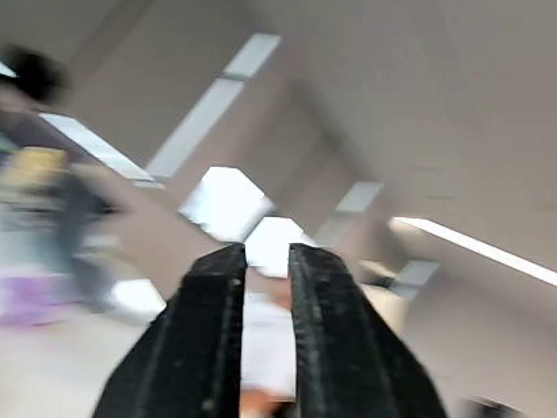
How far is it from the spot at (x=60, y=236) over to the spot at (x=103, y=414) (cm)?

100.8

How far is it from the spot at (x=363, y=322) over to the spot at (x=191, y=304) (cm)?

2.8

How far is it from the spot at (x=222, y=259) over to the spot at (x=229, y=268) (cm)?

0.4

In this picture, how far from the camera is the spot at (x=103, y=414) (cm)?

5.4

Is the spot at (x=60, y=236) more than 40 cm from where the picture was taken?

Yes

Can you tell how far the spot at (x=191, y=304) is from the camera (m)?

0.066

